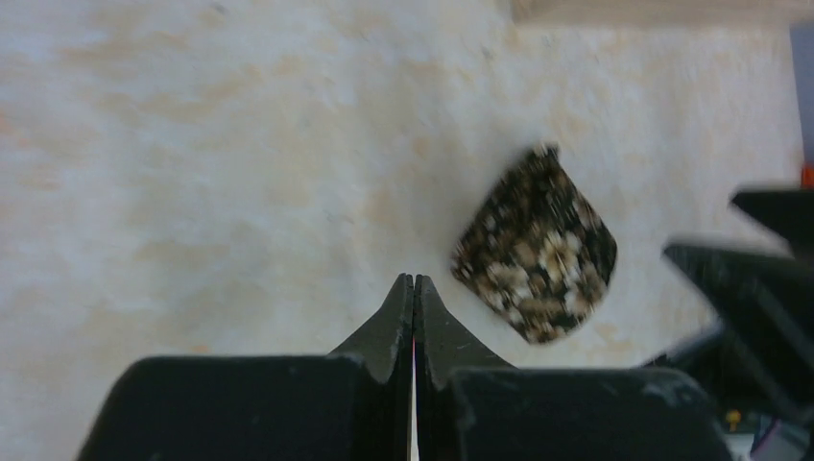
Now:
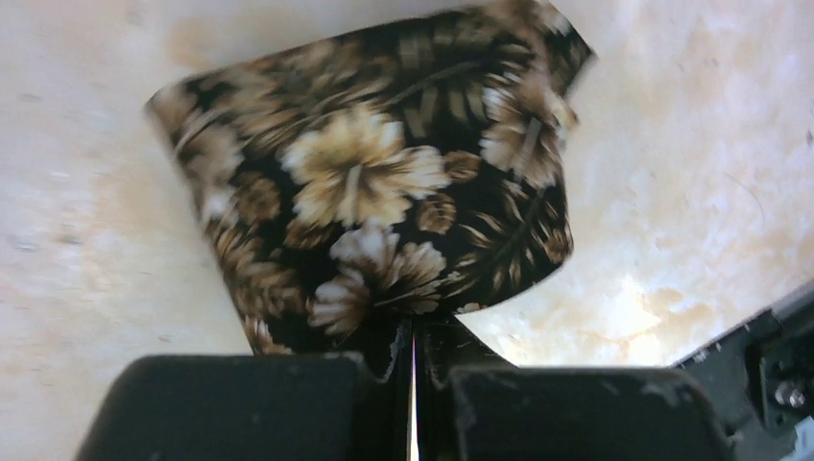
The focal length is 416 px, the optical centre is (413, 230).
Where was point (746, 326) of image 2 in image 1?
[653, 361]
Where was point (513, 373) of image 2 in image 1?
on the gripper
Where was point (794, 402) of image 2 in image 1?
hidden
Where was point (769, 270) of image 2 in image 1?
[661, 325]
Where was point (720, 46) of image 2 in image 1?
[625, 195]
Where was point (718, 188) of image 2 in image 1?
[630, 267]
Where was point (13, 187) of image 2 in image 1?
[336, 187]
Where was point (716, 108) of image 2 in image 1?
[626, 224]
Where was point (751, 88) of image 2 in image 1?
[640, 218]
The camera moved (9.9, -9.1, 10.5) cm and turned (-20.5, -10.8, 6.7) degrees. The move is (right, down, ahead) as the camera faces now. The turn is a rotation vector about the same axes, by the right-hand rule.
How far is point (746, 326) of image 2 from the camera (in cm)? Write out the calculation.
Match in image 1: (653, 361)
Lens distortion: small
With the camera's turn undone = (653, 361) rotated by (20.5, 10.8, -6.7) degrees = (766, 179)
Disparity in y = 179 - 326 = -147 px
Pixels from centre = 179 - 230 = -51 px
Depth = (focal length * move down - pixels from centre * move ahead) / disparity = (416 * (-9.1) - (-51) * 10.5) / (-147) = (-3785.6 - (-535.5)) / (-147) = -3250.1 / (-147) = 22.1 cm
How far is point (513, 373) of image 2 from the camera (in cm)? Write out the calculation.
Match in image 1: it moves with the camera, so can't triangulate
Depth ~ 3.5 cm
